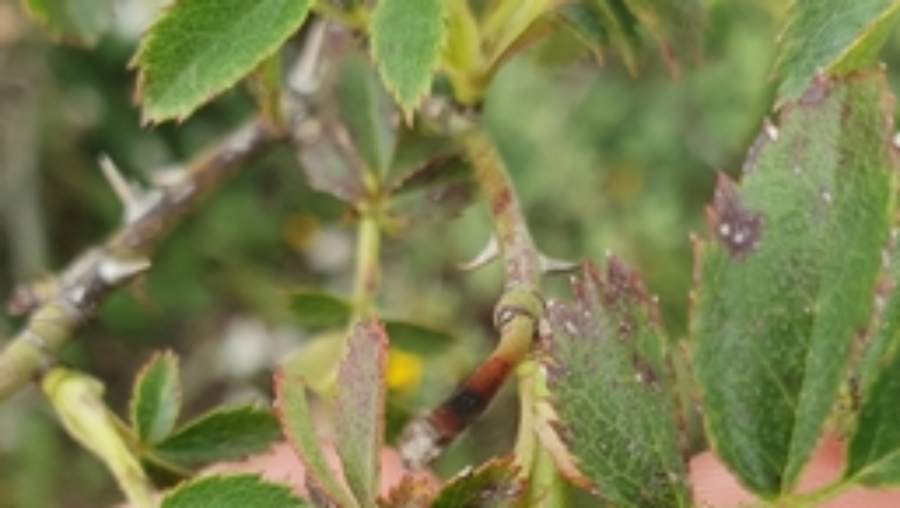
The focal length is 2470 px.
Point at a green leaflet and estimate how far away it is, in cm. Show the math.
Position in the image: (793, 278)
Opposite edges: (740, 478), (842, 82)
Size in the image = sqrt((842 - 740)**2 + (478 - 82)**2) = 409 px
True size ~ 2.7 cm
Distance from the camera = focal length * true size / size in the image = 2470 * 2.7 / 409 = 16.3 cm
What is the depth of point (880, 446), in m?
0.163
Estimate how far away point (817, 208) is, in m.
0.164
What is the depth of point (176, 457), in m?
0.224
